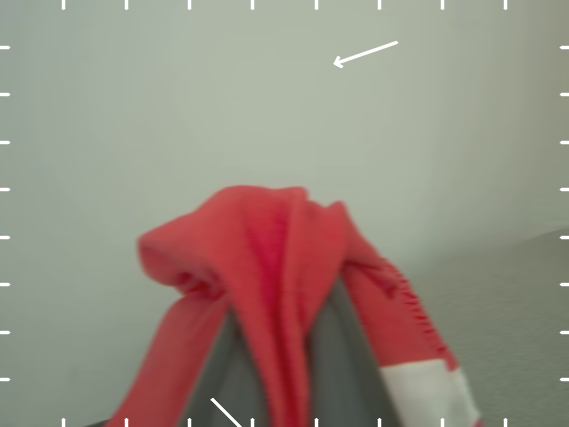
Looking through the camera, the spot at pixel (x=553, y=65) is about 77 cm away.
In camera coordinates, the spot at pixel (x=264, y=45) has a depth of 62 cm.
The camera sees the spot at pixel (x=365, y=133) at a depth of 72 cm.
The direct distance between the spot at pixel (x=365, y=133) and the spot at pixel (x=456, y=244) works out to 41 cm.
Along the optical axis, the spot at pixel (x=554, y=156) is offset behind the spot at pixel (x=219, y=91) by 26 cm.
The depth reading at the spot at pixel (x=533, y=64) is 76 cm.
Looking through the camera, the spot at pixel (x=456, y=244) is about 88 cm away.
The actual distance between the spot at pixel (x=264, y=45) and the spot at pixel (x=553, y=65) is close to 67 cm.
